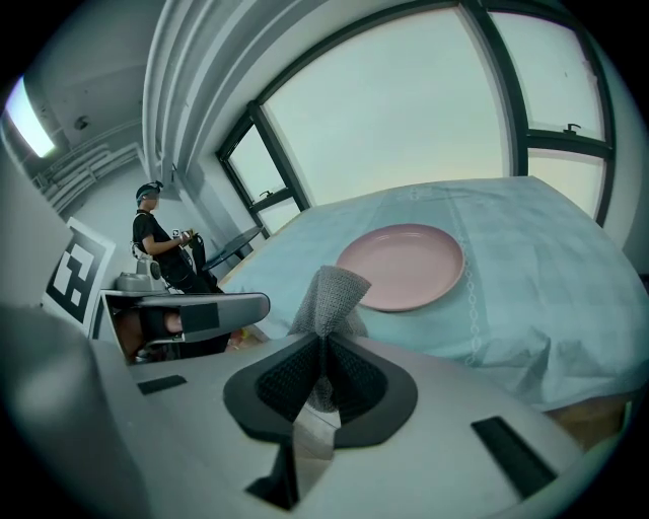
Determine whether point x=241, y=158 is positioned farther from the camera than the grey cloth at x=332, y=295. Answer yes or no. Yes
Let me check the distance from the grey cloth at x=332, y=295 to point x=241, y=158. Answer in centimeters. 201.8
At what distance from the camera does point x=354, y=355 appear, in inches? 2.8
